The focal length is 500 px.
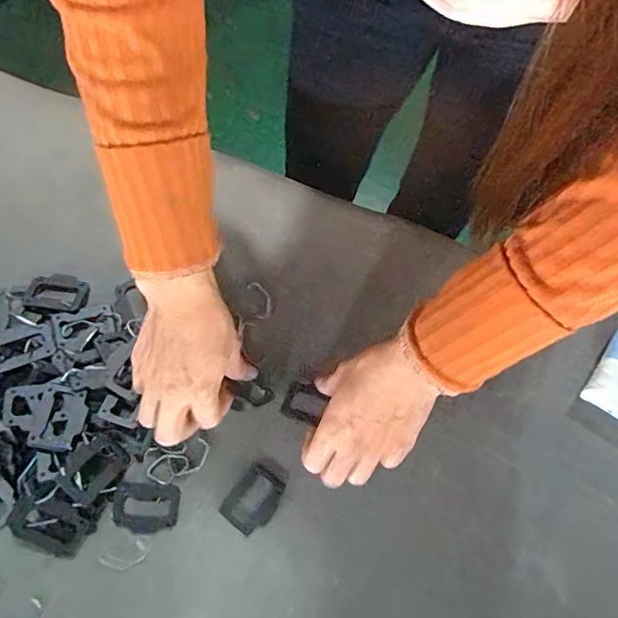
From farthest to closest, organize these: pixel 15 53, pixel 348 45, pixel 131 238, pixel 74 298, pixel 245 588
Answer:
pixel 15 53, pixel 348 45, pixel 74 298, pixel 245 588, pixel 131 238

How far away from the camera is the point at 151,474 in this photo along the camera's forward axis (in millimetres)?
415

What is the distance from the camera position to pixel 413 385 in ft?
1.074

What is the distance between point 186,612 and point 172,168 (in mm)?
334

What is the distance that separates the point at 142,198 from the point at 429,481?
1.014ft

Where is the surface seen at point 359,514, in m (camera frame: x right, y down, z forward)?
(0.041, 0.169, 0.408)

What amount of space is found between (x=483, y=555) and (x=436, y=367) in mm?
196

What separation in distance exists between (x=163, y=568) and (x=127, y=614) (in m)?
0.041

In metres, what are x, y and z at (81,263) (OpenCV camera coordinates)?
(-0.213, -0.043, 0.464)

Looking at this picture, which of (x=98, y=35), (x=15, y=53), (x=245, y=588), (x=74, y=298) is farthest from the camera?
(x=15, y=53)

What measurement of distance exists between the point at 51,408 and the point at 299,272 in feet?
0.783

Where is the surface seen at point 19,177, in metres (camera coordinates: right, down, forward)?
(-0.292, -0.133, 0.501)

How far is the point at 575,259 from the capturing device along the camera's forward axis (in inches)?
9.76

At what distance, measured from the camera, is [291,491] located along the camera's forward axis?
1.348ft

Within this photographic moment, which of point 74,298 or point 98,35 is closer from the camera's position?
point 98,35

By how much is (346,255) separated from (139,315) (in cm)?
19.6

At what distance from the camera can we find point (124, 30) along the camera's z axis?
0.251 meters

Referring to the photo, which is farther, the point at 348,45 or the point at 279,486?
the point at 348,45

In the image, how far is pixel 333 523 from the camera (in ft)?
1.335

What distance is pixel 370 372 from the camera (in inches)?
13.29

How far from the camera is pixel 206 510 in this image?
41.0 cm

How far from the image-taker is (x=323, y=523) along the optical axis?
0.407 m

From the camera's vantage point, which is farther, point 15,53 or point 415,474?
point 15,53
